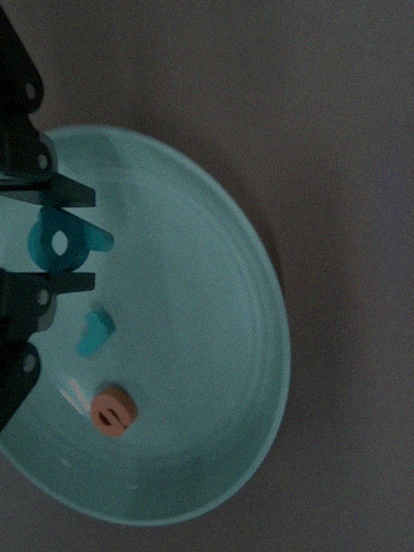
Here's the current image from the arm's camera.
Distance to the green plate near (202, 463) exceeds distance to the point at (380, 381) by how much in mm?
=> Around 27 millimeters
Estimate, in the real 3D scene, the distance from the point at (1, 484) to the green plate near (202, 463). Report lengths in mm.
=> Around 164 millimeters
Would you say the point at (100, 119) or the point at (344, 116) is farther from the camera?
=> The point at (100, 119)
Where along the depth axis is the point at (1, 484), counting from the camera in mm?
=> Around 271 millimeters
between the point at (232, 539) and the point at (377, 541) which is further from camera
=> The point at (232, 539)
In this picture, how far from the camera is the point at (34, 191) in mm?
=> Around 128 millimeters
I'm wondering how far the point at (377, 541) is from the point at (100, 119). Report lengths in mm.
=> Around 250 millimeters
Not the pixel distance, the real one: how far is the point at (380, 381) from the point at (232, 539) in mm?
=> Around 123 millimeters
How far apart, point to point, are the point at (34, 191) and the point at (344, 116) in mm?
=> Around 126 millimeters
